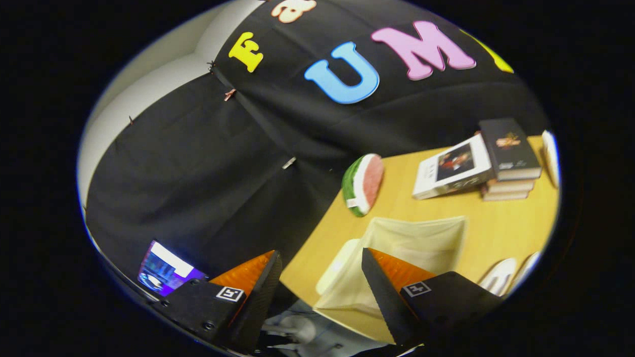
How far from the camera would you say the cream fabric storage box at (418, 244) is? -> Roughly 30.2 centimetres from the viewpoint.
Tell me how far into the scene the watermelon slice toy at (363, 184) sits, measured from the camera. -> Approximately 57.9 centimetres.
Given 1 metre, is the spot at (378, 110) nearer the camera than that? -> yes
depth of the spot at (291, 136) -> I'd say 105.0 centimetres.
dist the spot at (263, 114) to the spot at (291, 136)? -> approx 27.4 centimetres
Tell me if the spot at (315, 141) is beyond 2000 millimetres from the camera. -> no
